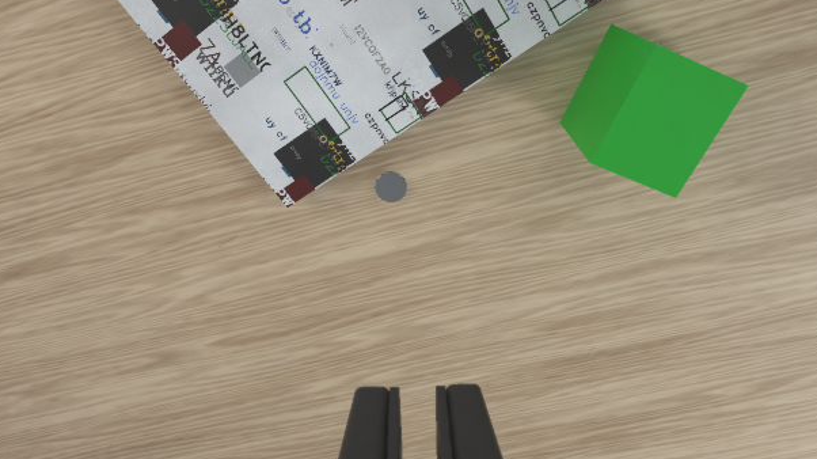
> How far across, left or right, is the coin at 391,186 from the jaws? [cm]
1.1 cm left.
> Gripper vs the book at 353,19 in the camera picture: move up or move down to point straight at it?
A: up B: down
A: up
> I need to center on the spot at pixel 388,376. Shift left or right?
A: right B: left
B: left
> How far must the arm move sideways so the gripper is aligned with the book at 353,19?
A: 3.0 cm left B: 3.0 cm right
A: 3.0 cm left
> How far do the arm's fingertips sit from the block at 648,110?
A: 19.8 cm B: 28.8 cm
A: 19.8 cm
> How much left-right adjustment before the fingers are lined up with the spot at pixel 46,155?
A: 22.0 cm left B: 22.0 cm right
A: 22.0 cm left
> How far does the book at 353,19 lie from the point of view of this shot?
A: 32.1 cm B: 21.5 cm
A: 32.1 cm
